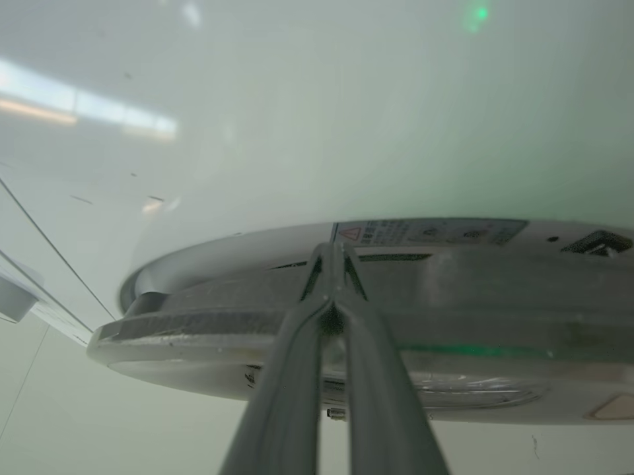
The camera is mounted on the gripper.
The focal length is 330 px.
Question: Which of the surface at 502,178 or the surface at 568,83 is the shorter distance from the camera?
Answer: the surface at 568,83

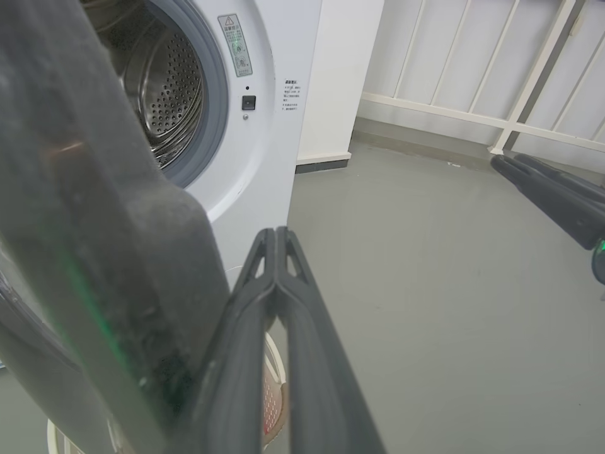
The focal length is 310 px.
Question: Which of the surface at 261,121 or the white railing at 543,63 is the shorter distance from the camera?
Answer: the surface at 261,121

